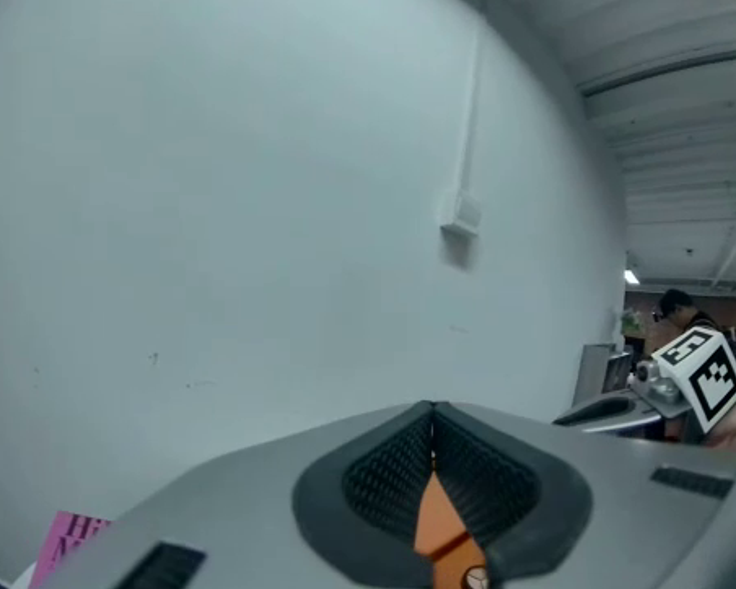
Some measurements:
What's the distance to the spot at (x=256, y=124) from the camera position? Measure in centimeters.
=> 35.9 cm
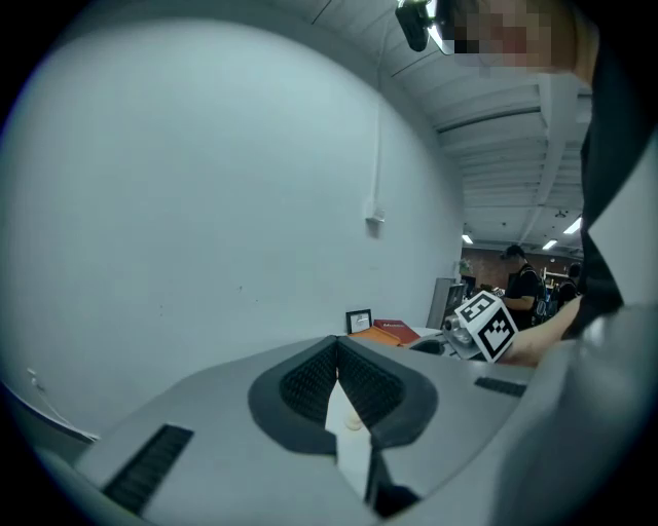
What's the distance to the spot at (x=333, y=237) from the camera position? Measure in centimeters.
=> 60.8 cm
